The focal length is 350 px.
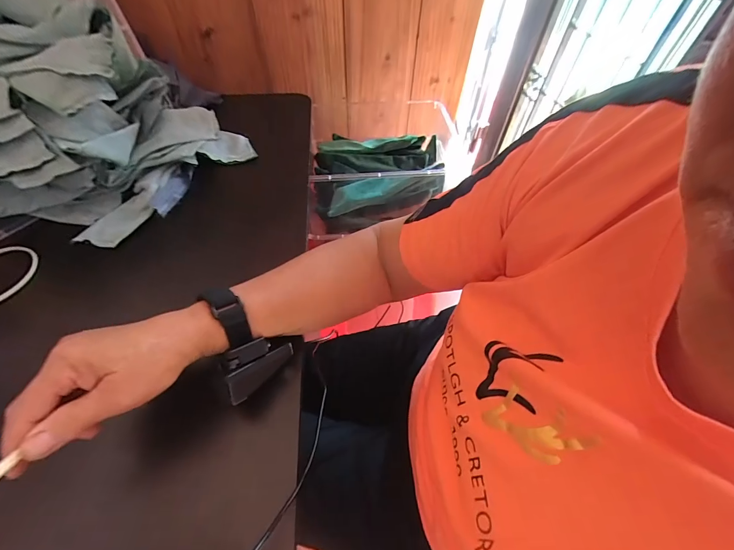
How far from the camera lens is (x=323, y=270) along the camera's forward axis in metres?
0.349

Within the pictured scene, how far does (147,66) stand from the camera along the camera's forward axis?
1.409ft

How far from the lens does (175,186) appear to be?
1.561 feet

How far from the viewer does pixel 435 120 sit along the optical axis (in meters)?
1.020

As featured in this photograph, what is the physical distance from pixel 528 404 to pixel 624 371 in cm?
5.9

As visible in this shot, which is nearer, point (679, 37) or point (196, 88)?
point (196, 88)

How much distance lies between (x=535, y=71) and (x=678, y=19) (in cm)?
34.3

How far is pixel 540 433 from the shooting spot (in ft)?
0.664

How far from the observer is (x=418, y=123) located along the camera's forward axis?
3.273 ft

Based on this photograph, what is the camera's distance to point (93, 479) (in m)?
0.365

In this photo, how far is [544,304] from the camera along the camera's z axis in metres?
0.214

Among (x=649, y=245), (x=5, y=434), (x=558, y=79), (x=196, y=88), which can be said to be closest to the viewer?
(x=649, y=245)

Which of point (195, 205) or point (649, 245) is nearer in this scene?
point (649, 245)

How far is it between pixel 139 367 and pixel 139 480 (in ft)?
0.751

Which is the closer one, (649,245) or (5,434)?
(649,245)

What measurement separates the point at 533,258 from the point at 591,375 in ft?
0.267

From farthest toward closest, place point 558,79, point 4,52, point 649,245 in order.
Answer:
point 558,79 → point 4,52 → point 649,245

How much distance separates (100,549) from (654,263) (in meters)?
0.525

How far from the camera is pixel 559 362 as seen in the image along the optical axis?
0.199 m

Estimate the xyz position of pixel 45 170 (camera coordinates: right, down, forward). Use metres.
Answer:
(-0.350, -0.114, 0.377)

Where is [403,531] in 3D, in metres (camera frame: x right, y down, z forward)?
(0.044, 0.309, 0.417)

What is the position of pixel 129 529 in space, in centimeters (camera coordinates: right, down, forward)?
(-25.1, 26.9, 36.5)

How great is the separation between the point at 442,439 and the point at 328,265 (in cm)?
19.0
